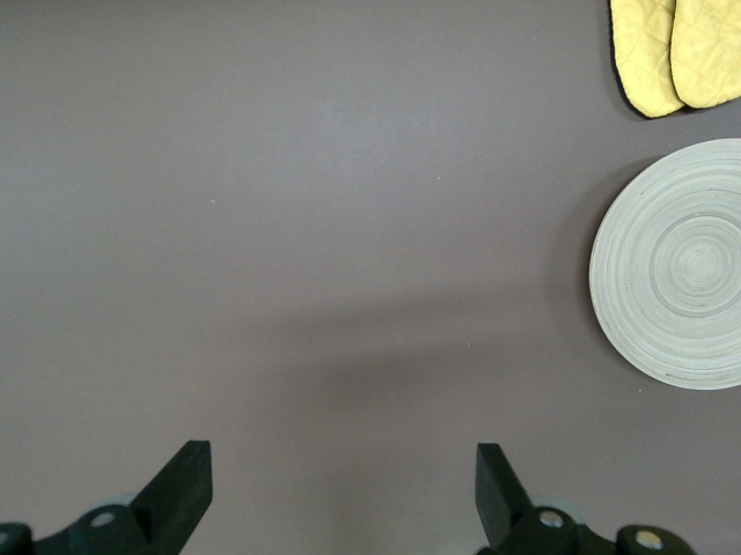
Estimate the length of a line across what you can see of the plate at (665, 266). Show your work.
Real size ≈ 27.0 cm
Edges: (665, 157), (665, 382)
Apparent size = 382 − 157 = 225 px
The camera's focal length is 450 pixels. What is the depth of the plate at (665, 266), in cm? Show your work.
Distance = focal length × real size ÷ apparent size = 450 × 27.0 ÷ 225 = 54.0 cm
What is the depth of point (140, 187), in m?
0.55
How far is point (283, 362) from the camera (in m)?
0.58
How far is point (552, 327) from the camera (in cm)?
57.0
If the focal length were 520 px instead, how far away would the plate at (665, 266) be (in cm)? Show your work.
Distance = focal length × real size ÷ apparent size = 520 × 27.0 ÷ 225 = 62.4 cm
